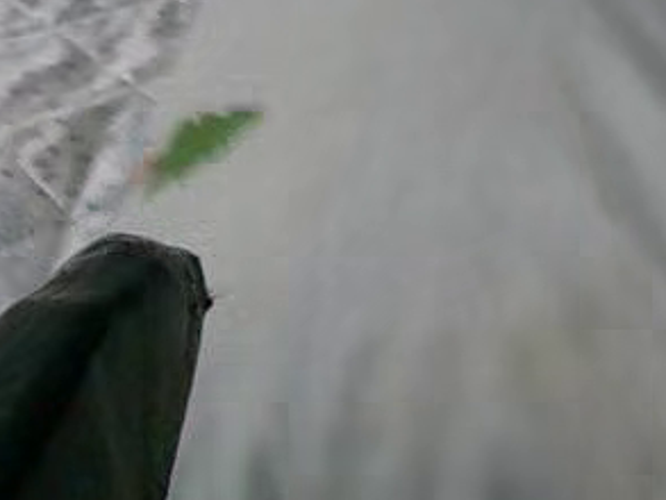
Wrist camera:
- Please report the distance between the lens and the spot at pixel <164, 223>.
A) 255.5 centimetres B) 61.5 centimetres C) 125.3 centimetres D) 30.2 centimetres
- D) 30.2 centimetres
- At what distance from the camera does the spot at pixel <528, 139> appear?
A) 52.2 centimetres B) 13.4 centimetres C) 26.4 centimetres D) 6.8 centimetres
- C) 26.4 centimetres
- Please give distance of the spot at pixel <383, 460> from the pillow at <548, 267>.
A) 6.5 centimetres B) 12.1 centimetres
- A) 6.5 centimetres
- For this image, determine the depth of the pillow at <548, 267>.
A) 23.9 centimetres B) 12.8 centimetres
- A) 23.9 centimetres
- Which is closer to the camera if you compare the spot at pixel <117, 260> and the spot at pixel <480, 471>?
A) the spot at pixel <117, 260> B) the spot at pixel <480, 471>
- A) the spot at pixel <117, 260>
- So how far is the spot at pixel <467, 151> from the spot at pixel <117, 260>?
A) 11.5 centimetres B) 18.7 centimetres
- B) 18.7 centimetres
